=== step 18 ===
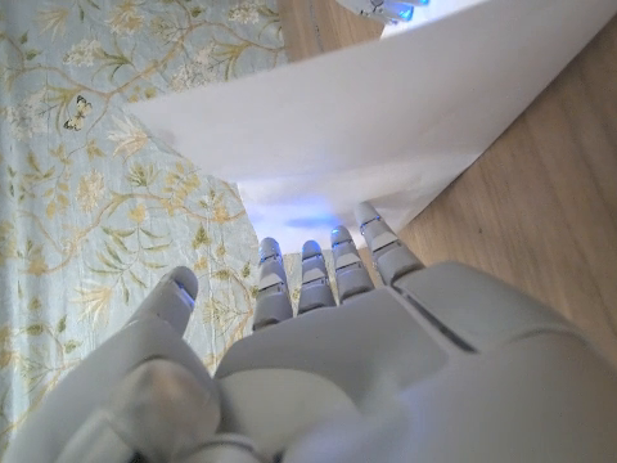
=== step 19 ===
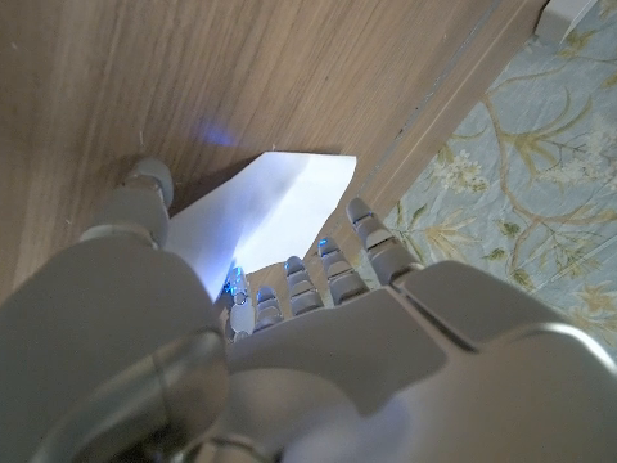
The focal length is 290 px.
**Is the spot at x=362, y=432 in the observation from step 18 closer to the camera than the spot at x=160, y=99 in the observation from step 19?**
yep

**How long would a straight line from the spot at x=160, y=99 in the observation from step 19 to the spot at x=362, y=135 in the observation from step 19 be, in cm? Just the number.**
21.4

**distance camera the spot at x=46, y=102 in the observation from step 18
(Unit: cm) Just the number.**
66.1

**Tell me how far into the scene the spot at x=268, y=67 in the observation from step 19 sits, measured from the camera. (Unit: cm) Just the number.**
15.9

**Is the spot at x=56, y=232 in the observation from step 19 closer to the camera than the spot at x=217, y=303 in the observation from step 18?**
yep

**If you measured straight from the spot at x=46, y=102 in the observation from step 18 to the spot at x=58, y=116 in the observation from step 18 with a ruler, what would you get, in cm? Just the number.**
4.8

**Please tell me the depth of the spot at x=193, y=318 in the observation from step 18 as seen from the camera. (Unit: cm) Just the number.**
61.0

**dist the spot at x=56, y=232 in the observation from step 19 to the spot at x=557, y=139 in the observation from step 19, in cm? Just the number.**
67.8

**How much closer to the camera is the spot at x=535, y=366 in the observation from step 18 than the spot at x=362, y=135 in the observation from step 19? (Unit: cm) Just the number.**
24.7

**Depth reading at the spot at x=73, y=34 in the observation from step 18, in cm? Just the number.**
69.4

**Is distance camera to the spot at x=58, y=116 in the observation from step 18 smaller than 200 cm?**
yep

